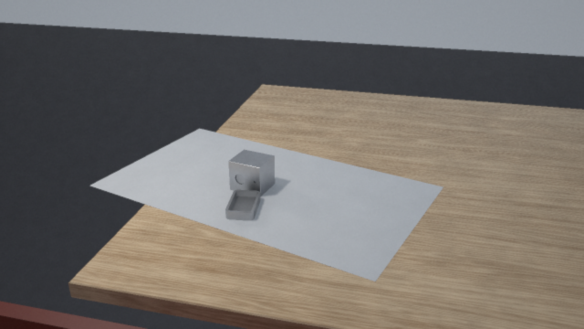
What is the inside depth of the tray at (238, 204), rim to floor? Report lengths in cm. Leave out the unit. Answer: 1.1
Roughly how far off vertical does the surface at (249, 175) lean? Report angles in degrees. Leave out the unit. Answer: 1
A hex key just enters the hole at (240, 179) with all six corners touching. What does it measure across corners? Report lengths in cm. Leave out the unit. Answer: 2.2
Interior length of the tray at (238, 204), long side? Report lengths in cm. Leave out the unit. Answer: 7.1
